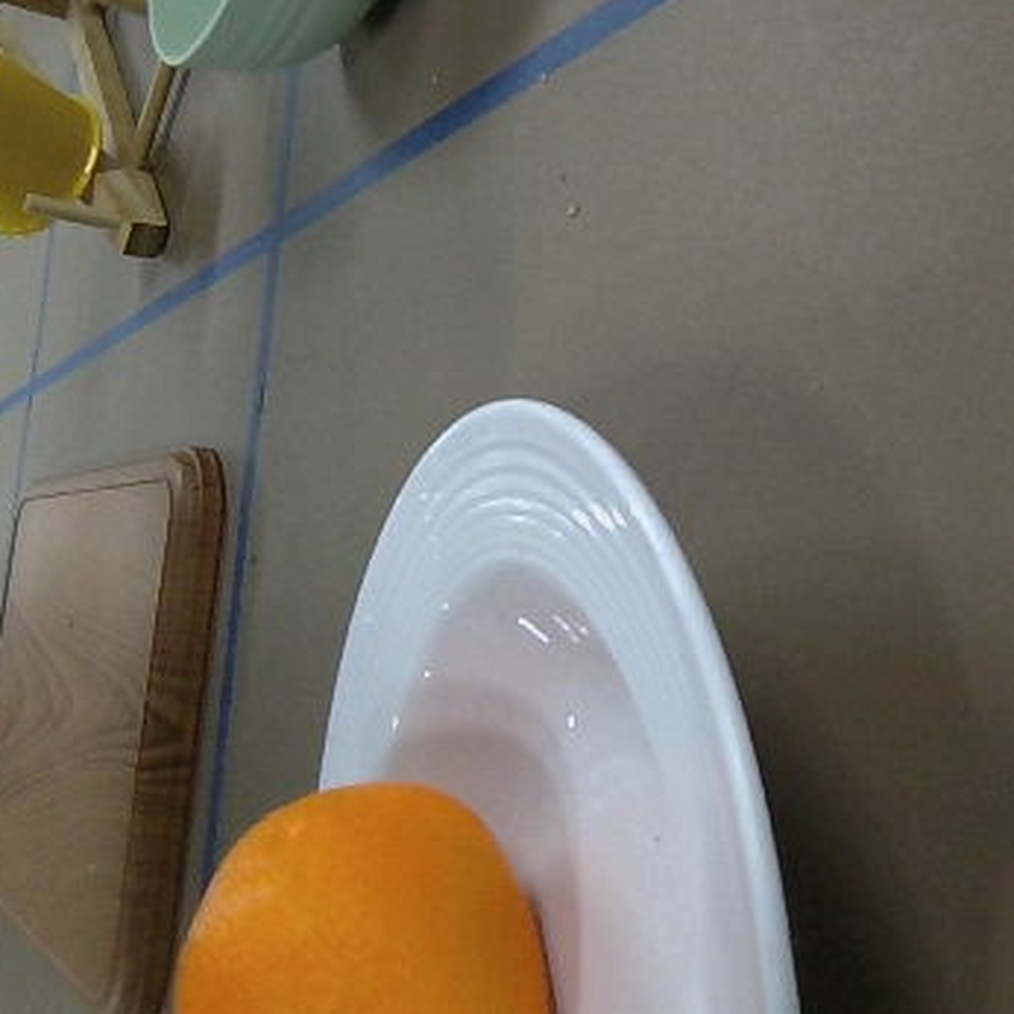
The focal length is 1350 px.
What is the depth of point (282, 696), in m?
0.43
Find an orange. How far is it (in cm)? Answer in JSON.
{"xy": [361, 971], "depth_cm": 22.6}
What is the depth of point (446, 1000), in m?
0.23
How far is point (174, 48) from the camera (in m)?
0.45
